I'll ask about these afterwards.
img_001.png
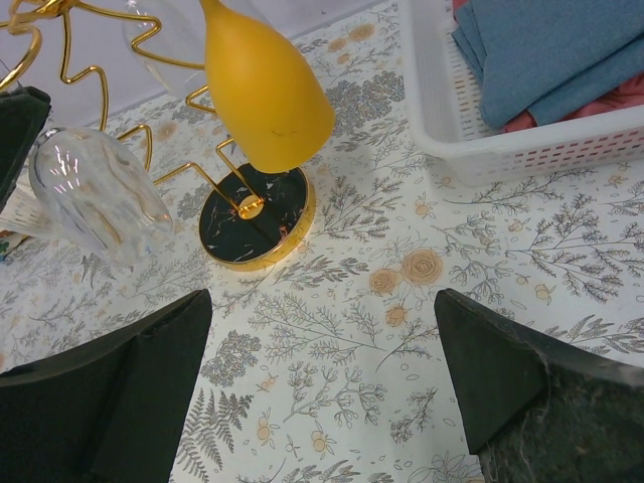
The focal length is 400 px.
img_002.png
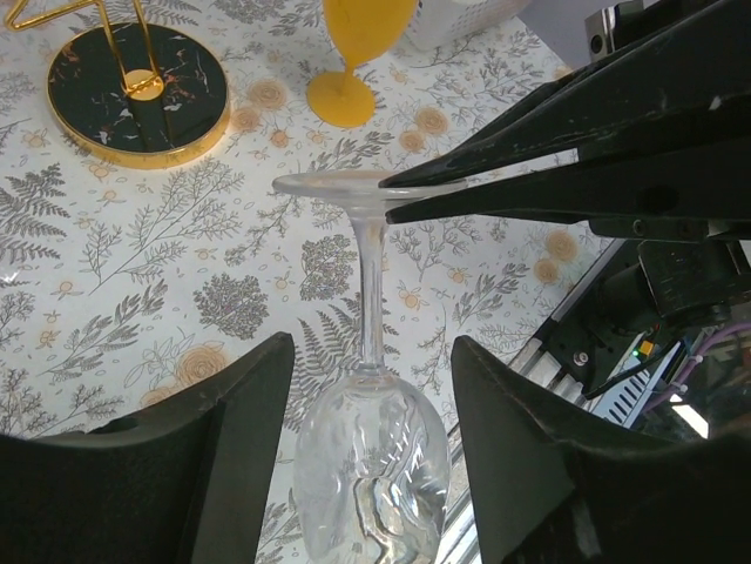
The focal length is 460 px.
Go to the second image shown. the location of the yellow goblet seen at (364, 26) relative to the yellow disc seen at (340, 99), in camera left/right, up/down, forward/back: 1.2in right, 0.3in up and 4.9in back
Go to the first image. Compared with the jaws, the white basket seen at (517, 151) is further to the right in the image.
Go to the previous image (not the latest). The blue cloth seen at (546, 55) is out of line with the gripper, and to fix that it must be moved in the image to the left.
